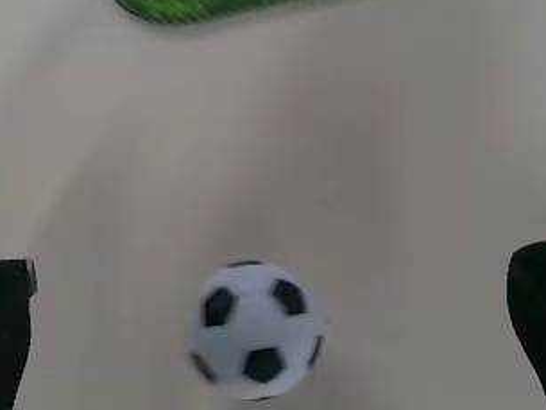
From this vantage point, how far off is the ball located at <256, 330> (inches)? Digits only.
4.4

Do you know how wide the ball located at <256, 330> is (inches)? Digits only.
0.8

